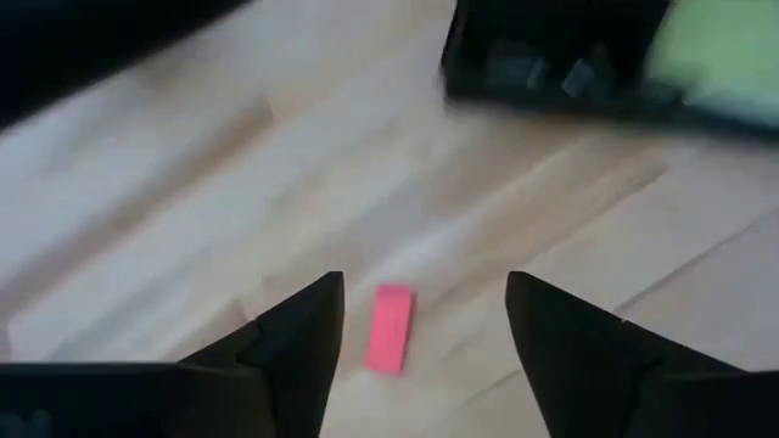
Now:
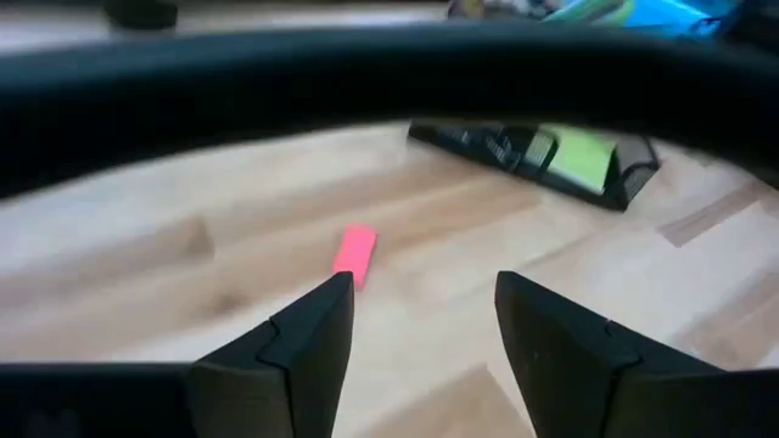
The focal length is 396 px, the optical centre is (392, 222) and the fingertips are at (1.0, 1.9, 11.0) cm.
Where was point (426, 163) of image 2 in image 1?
[483, 139]
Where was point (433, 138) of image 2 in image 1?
[484, 91]
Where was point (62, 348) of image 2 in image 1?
out of view
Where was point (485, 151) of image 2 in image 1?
[569, 96]
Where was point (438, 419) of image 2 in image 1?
out of view
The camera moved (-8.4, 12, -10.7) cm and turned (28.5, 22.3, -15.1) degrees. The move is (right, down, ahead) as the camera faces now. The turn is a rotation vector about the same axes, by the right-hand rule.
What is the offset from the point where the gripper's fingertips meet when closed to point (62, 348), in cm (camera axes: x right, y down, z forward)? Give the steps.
Same point in image 1: out of view, so can't triangulate
Depth by eye ≈ 19.3 cm
Right of the camera ≈ -16.3 cm
Down from the camera ≈ 6.2 cm
From the fingertips = (right, down, depth) − fingertips = (-16.3, 6.2, 19.3) − (1.0, 1.9, 11.0) = (-17.3, 4.3, 8.3) cm
Between the fingers? no
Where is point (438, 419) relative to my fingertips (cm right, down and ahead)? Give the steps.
Same point in image 1: out of view, so can't triangulate
Depth by eye ≈ 20.6 cm
Right of the camera = (x − centre x) × depth / focal length = (438 − 392) × 20.6 / 396 = 2.4 cm
Down from the camera = (y − centre y) × depth / focal length = (419 − 222) × 20.6 / 396 = 10.2 cm
From the fingertips = (right, down, depth) − fingertips = (2.4, 10.2, 20.6) − (1.0, 1.9, 11.0) = (1.4, 8.3, 9.6) cm
Between the fingers? no
